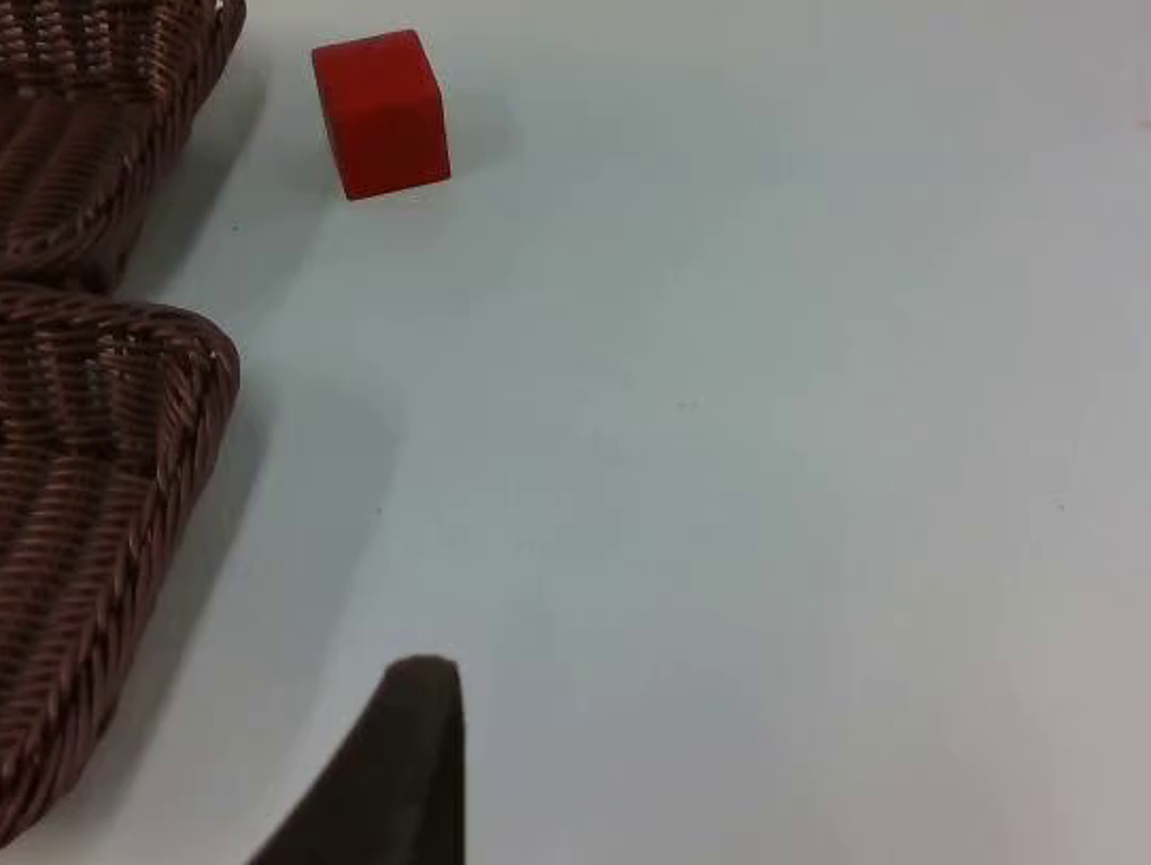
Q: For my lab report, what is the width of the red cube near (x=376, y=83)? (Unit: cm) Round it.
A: Just about 5 cm.
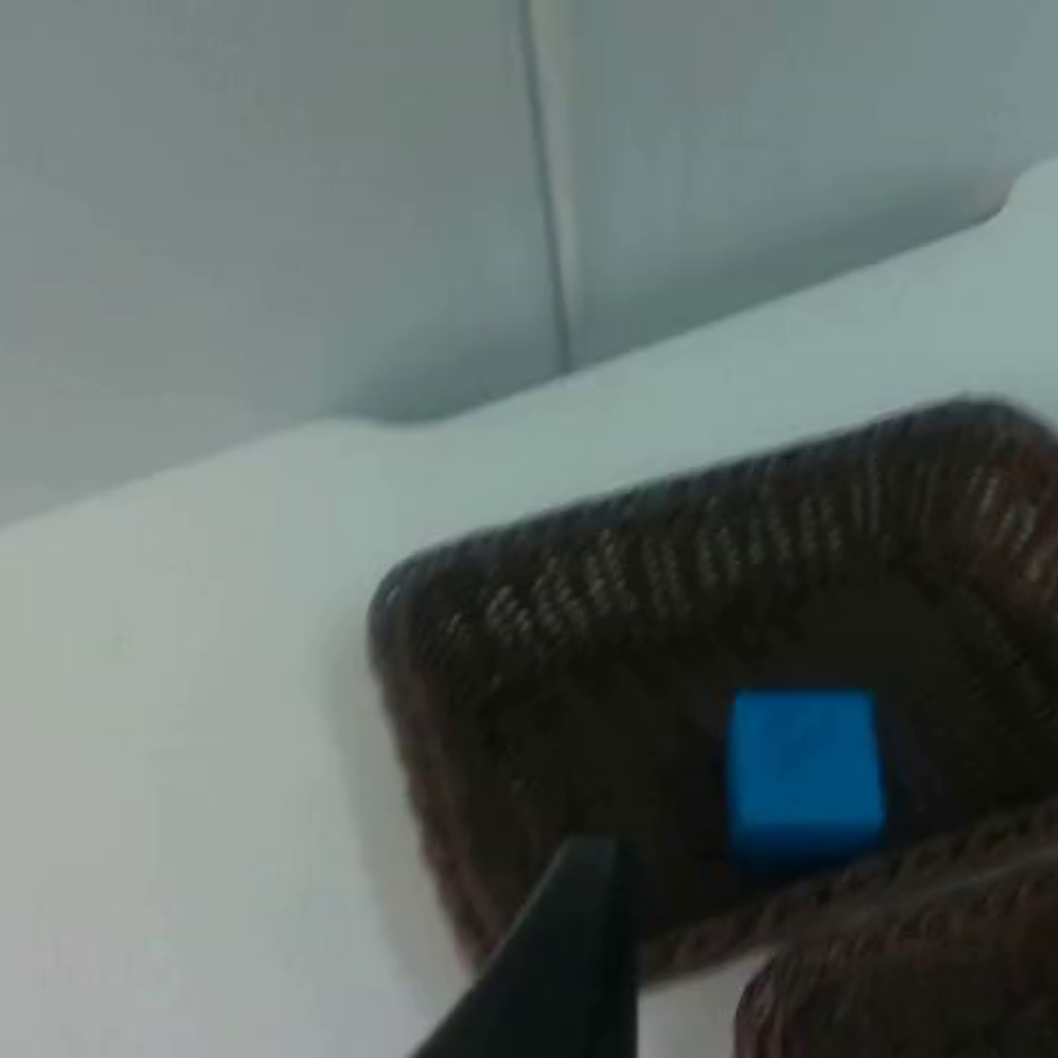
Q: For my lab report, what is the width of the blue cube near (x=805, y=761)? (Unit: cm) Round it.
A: Just about 5 cm.
